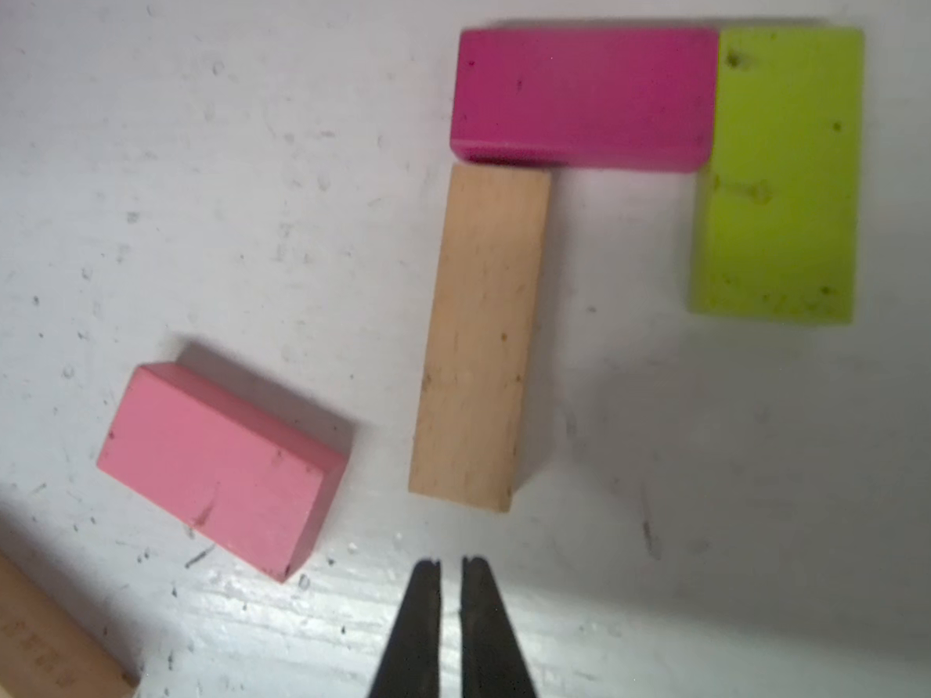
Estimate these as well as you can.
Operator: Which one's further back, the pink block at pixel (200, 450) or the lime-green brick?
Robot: The pink block
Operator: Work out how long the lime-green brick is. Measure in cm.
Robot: Approx. 6.1 centimetres
